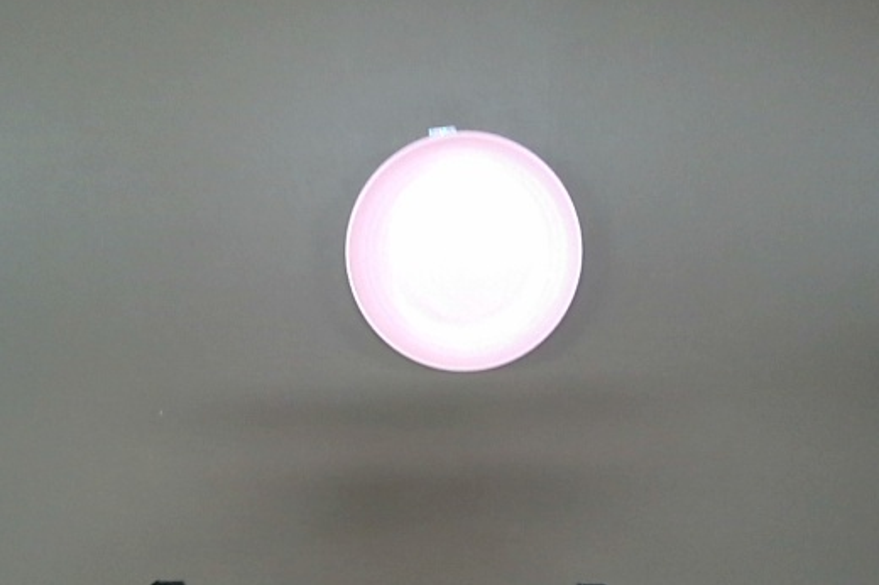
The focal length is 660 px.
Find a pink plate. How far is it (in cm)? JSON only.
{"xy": [462, 251], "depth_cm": 56.8}
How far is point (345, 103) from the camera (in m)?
0.558
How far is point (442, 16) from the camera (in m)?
0.545
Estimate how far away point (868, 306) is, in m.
0.568
